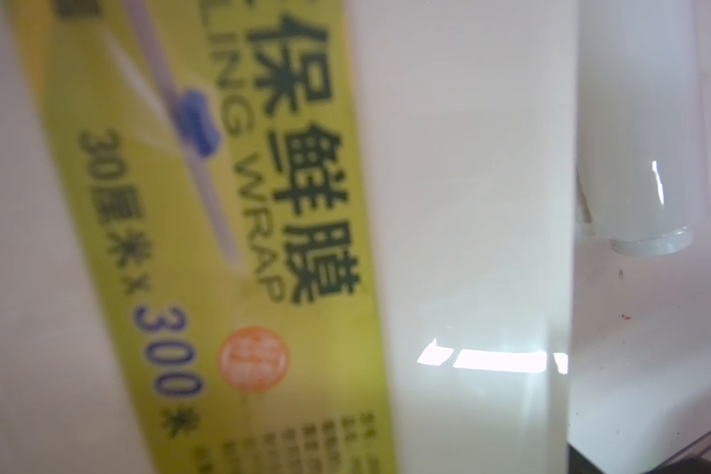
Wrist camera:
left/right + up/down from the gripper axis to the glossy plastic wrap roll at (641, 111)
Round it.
You'd move 6 in to the right and 3 in up.
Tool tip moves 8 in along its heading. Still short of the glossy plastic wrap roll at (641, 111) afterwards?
nope
